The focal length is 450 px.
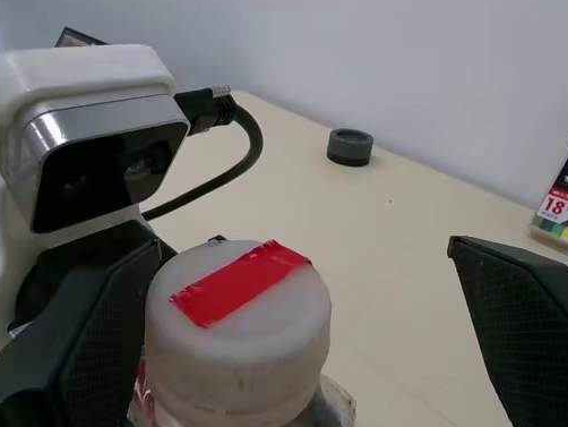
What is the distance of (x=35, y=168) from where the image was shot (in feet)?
0.33

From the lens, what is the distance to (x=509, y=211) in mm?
584

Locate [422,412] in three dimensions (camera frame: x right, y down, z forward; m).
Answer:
(0.087, 0.126, 0.286)

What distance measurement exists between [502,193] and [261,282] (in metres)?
0.61

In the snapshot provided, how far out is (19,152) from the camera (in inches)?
4.10

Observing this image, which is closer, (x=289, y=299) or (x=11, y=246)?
(x=289, y=299)

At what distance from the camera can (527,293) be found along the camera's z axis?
0.254ft

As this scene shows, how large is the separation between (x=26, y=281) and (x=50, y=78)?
7.0 cm

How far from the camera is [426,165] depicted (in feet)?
2.27

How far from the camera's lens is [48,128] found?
0.327ft

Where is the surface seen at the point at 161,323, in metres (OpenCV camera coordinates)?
(-0.024, 0.021, 0.085)

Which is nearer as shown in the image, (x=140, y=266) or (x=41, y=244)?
(x=140, y=266)

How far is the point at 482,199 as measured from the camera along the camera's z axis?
60.2cm

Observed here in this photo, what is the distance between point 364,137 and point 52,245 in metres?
0.58

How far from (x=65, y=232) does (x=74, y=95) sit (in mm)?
50

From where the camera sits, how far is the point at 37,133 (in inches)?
3.92

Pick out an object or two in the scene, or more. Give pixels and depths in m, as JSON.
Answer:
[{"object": "red-and-white screw cap", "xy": [237, 331], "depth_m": 0.084}]

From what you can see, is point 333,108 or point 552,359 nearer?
point 552,359
